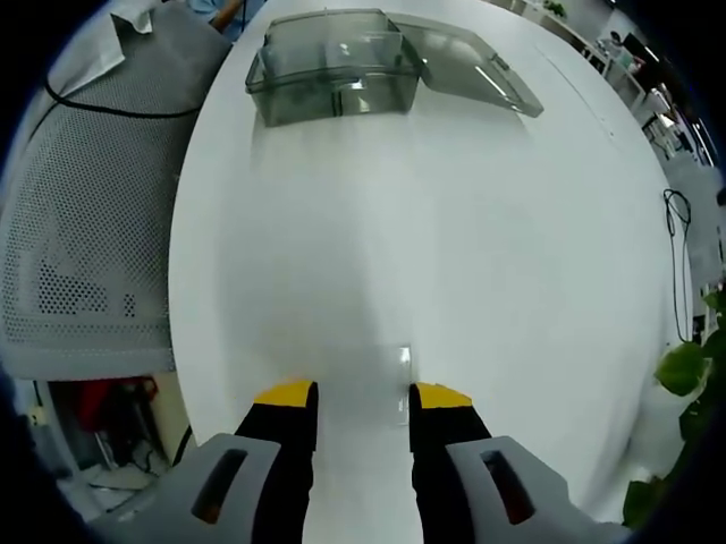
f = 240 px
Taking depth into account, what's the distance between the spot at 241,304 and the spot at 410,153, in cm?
Approximately 14.1cm.
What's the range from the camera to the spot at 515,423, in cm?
Approximately 11.4cm.
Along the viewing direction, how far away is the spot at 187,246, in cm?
Approximately 12.9cm.
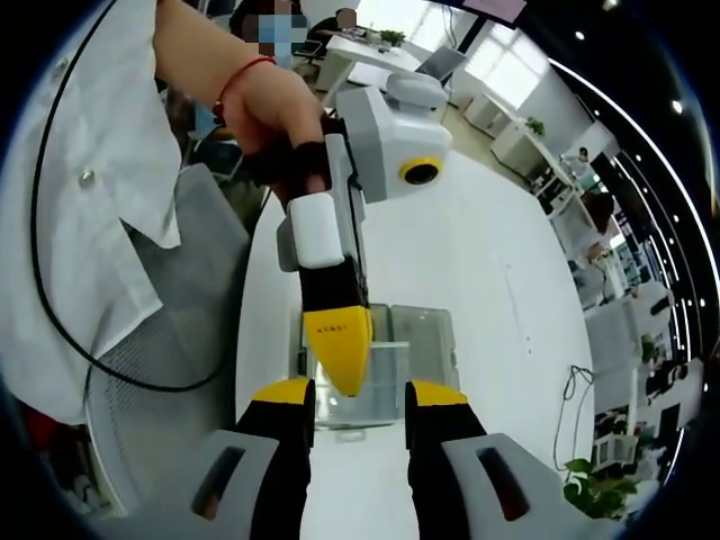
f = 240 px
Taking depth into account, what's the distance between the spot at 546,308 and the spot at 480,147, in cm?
Approximately 354.8cm.
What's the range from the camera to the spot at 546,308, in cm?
Approximately 54.3cm.
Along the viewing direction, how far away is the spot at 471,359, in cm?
Approximately 37.6cm.
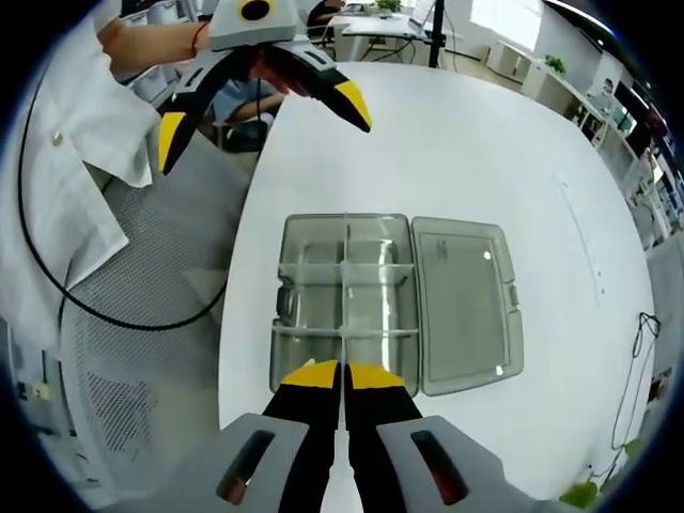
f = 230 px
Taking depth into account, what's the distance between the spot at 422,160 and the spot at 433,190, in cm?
Approximately 5.8cm.
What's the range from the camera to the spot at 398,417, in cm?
Approximately 6.1cm.
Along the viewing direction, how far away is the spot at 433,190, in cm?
Approximately 26.7cm.
